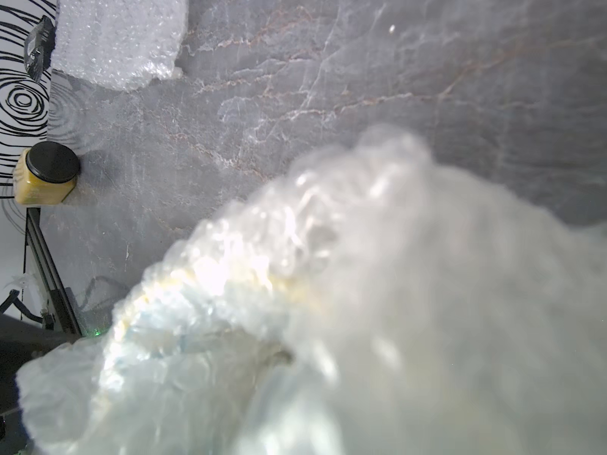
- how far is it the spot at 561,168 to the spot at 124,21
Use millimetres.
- 290 mm
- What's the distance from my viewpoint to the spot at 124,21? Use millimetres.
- 204 mm
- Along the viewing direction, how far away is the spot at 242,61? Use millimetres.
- 138 mm
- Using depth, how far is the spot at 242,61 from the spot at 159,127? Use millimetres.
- 95 mm
